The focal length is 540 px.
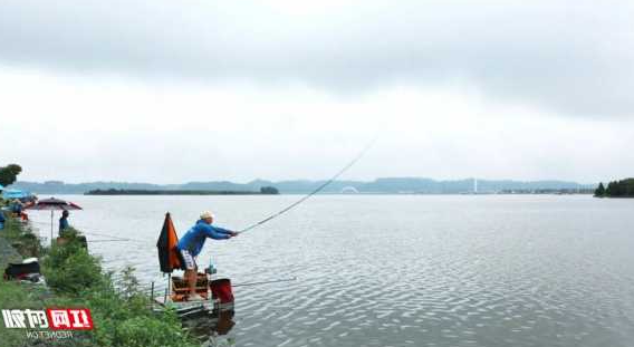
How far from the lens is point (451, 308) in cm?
2074

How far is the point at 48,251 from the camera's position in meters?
25.1

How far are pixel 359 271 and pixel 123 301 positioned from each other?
16986 mm

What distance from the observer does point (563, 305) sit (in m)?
21.6

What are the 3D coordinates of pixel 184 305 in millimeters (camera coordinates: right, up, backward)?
(-4351, -4340, -17893)

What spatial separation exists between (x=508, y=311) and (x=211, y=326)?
1092 cm

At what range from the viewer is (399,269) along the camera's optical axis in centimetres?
3148

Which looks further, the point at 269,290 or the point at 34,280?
the point at 269,290

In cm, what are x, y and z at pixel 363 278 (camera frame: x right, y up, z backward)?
(240, -544, -2809)

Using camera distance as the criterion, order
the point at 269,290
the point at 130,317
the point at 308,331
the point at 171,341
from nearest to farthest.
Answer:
1. the point at 171,341
2. the point at 130,317
3. the point at 308,331
4. the point at 269,290

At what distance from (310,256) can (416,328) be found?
20270mm

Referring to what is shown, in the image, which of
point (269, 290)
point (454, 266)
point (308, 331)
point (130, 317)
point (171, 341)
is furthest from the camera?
point (454, 266)

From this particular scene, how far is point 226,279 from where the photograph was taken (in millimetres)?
19806

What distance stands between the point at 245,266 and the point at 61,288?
15.7 metres

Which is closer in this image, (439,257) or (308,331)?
(308,331)

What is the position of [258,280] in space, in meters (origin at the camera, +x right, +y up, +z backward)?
(-2.92, -5.36, -27.12)

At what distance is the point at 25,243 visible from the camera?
2882 cm

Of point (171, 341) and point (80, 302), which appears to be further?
point (80, 302)

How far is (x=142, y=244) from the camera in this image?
43836mm

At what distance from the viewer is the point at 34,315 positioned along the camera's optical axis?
498 inches

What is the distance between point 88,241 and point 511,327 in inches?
1486

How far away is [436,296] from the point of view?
76.3ft

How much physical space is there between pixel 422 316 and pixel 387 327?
2.15m
